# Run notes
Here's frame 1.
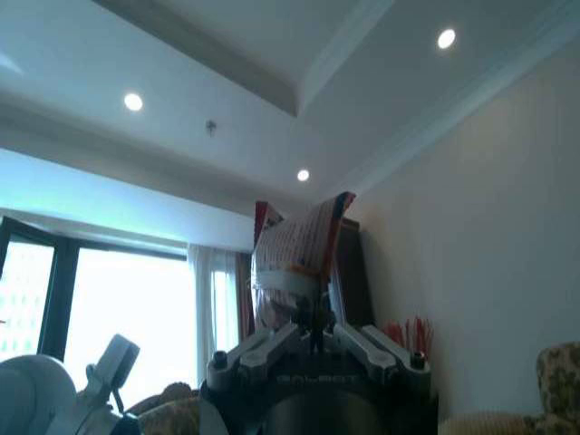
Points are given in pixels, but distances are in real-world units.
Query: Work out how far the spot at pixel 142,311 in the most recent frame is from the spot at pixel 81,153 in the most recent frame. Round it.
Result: Approximately 1.5m
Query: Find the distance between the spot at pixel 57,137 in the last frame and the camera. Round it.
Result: Approximately 1.9m
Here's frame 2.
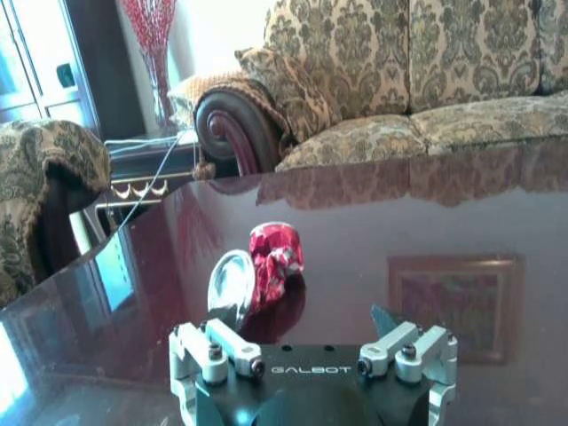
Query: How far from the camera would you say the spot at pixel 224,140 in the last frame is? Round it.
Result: Approximately 1.2m
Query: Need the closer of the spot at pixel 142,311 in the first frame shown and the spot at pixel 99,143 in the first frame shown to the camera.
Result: The spot at pixel 99,143 in the first frame shown
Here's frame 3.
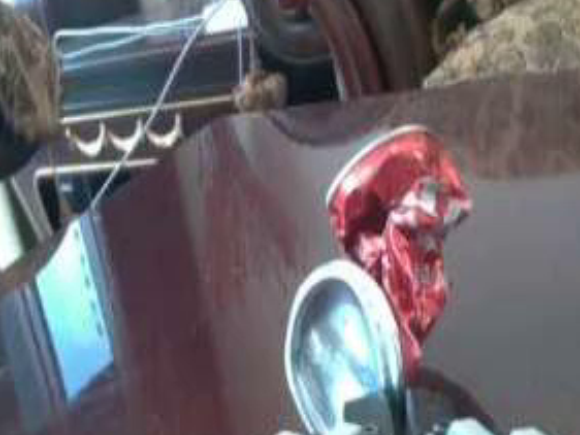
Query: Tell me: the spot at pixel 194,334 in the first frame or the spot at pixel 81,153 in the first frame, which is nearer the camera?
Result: The spot at pixel 81,153 in the first frame
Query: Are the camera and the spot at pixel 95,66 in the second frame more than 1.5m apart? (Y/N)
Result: Y
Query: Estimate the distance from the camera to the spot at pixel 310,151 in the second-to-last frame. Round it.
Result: Approximately 1.1m
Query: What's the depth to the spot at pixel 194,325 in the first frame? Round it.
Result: Approximately 3.1m
